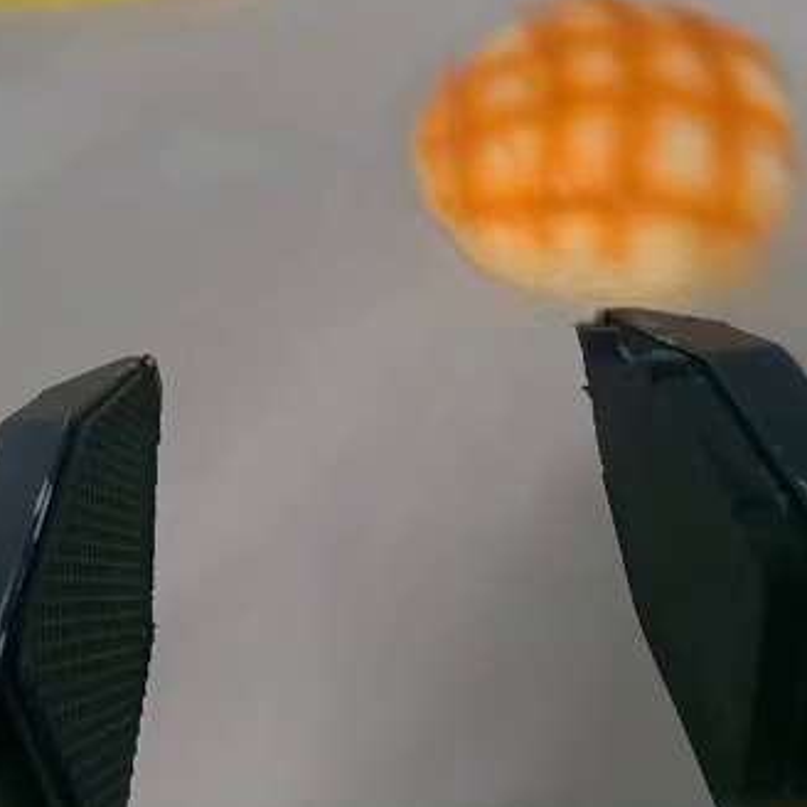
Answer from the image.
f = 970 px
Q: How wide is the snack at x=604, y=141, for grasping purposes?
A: I'd estimate 0.095 m.
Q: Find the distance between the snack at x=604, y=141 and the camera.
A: That's 0.233 m.
